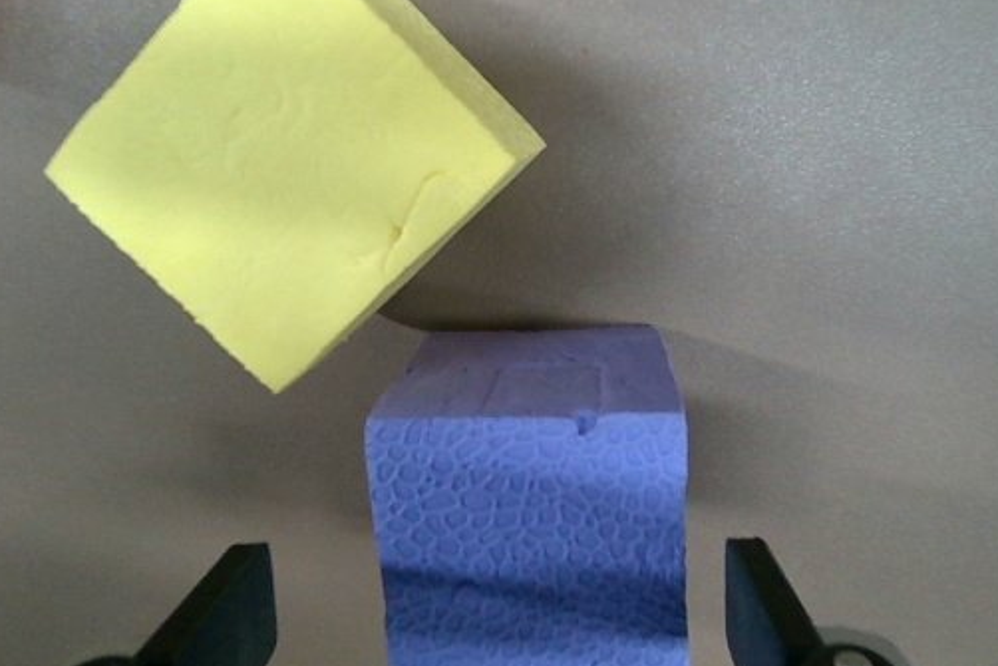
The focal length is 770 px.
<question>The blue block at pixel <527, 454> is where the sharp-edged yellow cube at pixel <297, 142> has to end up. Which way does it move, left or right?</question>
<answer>Right.</answer>
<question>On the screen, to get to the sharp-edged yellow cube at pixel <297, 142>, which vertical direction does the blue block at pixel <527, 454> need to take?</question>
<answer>Up.</answer>
